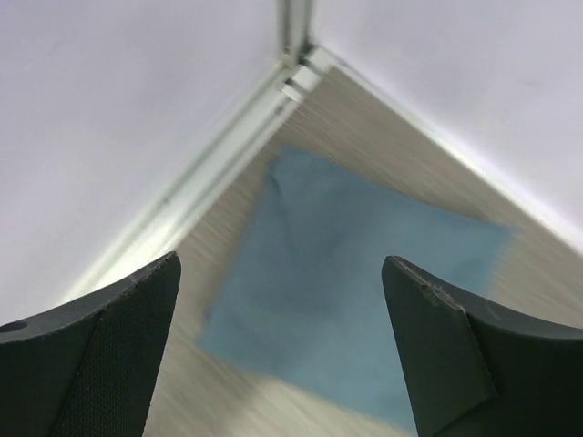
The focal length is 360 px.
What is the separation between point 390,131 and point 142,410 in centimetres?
33.3

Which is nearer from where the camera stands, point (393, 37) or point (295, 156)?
point (393, 37)

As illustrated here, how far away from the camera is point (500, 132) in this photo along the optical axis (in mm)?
314

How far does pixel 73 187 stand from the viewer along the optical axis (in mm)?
264

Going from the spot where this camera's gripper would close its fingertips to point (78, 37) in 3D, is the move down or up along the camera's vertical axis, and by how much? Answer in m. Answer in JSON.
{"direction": "up", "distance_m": 0.117}

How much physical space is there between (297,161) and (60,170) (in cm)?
20.6

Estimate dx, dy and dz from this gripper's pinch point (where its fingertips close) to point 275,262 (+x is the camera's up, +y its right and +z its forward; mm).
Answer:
(-23, -13, 197)

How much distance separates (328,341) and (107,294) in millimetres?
264

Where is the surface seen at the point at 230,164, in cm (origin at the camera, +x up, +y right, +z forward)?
(5.8, -6.4, 36.8)

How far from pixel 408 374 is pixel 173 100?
26.6 centimetres

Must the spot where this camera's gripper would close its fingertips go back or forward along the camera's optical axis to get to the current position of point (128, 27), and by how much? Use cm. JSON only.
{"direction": "forward", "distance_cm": 6.4}

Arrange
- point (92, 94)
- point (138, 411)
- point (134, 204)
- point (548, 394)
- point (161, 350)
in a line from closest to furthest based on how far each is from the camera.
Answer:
1. point (548, 394)
2. point (138, 411)
3. point (161, 350)
4. point (92, 94)
5. point (134, 204)

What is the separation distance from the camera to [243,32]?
312 mm

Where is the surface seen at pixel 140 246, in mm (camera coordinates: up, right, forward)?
(-26, -151, 356)

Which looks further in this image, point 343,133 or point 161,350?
point 343,133

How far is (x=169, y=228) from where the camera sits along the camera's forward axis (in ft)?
1.173

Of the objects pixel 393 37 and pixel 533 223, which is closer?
pixel 393 37

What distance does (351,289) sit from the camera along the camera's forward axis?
341 mm

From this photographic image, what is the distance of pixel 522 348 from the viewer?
0.221 ft

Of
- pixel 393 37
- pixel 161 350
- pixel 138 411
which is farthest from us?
pixel 393 37

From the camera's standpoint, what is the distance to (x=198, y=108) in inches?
13.06

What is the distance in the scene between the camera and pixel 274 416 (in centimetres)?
32.3

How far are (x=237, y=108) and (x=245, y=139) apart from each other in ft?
0.124

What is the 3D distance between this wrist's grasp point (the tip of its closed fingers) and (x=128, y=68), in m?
0.179

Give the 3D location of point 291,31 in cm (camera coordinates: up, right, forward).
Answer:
(19.5, -0.1, 36.7)

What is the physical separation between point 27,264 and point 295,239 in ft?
0.735

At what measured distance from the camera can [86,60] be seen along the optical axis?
0.669 feet
